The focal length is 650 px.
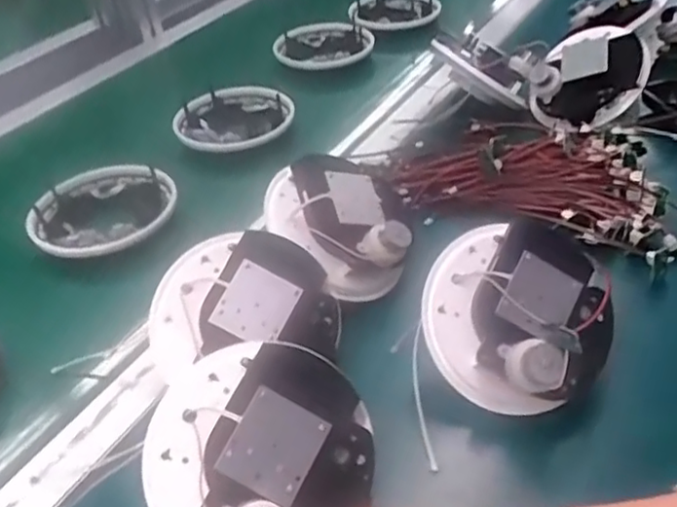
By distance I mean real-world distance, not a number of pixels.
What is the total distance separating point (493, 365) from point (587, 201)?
217mm

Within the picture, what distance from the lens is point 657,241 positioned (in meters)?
0.518

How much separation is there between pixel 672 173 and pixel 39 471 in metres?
0.602

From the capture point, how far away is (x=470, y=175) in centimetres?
58.3

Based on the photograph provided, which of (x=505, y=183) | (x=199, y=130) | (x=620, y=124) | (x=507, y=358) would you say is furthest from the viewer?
(x=199, y=130)

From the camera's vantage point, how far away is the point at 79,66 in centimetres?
106.4

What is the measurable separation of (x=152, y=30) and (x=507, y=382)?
803 millimetres

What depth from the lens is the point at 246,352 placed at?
0.382m

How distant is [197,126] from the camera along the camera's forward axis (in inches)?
28.87

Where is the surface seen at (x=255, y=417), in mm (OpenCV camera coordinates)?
(-43, 87, 346)

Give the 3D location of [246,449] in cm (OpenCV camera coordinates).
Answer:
(-4.7, 10.2, 34.2)

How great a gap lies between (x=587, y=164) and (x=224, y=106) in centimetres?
41.4

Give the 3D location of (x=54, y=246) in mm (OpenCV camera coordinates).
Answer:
(-251, -6, 583)

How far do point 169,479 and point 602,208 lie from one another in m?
0.396

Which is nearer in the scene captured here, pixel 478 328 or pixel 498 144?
pixel 478 328

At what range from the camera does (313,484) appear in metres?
0.361

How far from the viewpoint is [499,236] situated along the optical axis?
1.436 feet

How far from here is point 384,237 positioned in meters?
0.487

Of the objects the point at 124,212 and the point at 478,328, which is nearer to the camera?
the point at 478,328

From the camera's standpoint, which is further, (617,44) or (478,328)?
(617,44)

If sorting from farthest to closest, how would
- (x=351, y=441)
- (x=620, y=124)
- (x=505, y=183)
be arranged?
(x=620, y=124)
(x=505, y=183)
(x=351, y=441)

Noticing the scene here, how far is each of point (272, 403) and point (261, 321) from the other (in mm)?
83

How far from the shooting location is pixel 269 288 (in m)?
0.428
